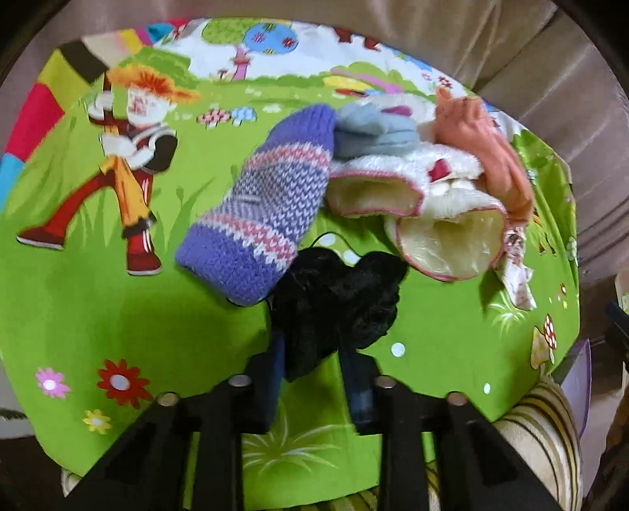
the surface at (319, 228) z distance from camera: 0.172 meters.
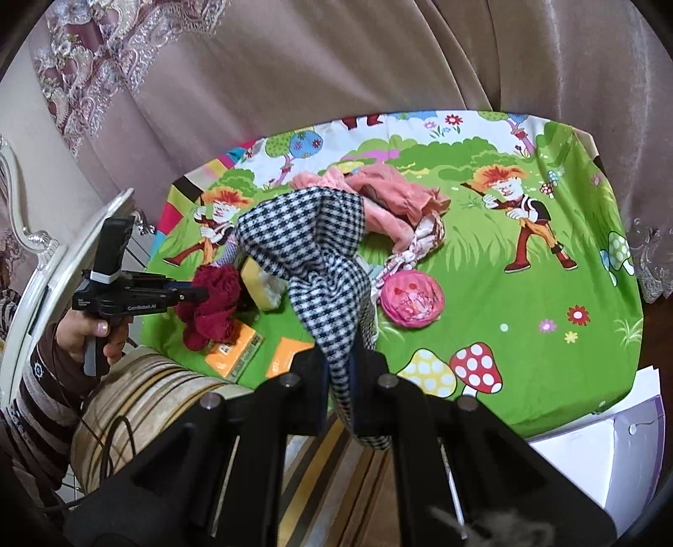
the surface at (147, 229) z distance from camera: 0.585 meters.
